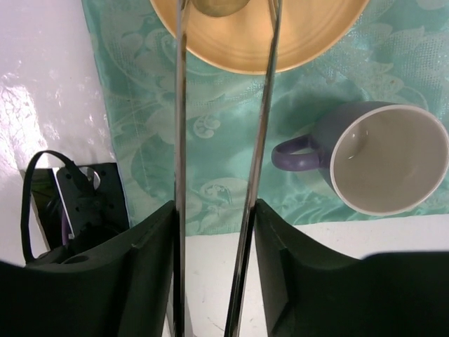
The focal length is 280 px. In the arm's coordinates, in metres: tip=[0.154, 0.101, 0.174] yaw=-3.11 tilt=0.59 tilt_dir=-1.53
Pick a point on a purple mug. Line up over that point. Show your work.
Purple mug: at (389, 158)
Where the gripper would land: (222, 148)
Error right in the image ≈ 0.140 m
Error up in the image ≈ 0.003 m
Image right, in the arm's axes = (cos(yaw), sin(yaw)) = (cos(-3.11), sin(-3.11)) = (-1.000, -0.032)
Image up, in the arm's axes = (-sin(yaw), cos(yaw)) = (0.032, -1.000)
Move = error right × image right + error up × image up = 0.140 × (-1.000, -0.032) + 0.003 × (0.032, -1.000) = (-0.140, -0.007) m
Target = tip + move = (0.154, 0.101) + (-0.140, -0.007) = (0.014, 0.094) m
Length of the move = √((-0.140)² + (-0.007)²) = 0.140 m
Lined up to begin with (within 0.02 m)? 0.140 ≥ 0.02, so no
